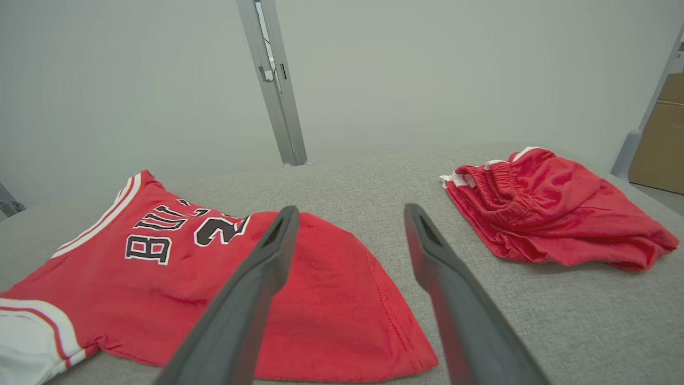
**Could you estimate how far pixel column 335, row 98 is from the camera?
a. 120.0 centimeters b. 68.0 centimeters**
b. 68.0 centimeters

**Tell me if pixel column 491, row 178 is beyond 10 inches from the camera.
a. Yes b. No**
a. Yes

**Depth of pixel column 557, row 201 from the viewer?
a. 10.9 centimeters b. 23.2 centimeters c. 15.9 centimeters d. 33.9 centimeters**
b. 23.2 centimeters

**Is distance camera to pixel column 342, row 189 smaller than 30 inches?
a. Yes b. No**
a. Yes

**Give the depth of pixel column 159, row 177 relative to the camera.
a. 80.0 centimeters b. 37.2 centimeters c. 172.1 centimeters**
a. 80.0 centimeters

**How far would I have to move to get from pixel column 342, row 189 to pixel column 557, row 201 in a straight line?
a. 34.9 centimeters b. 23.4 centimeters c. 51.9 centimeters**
b. 23.4 centimeters

